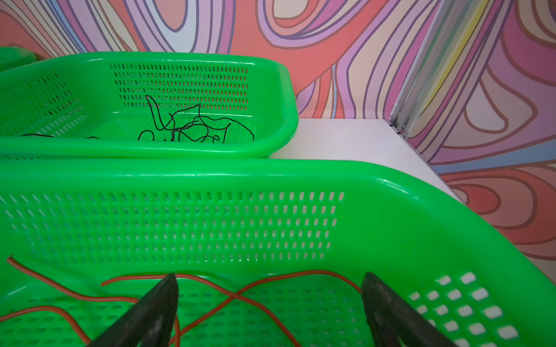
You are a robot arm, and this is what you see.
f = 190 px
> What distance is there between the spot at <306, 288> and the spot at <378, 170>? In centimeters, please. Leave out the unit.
10.7
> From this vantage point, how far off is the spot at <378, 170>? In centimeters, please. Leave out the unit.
12.1
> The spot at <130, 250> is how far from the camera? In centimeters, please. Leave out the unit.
14.4
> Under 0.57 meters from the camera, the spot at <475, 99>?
Yes
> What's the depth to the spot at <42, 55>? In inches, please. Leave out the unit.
14.1
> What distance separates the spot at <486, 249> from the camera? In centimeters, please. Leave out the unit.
9.5
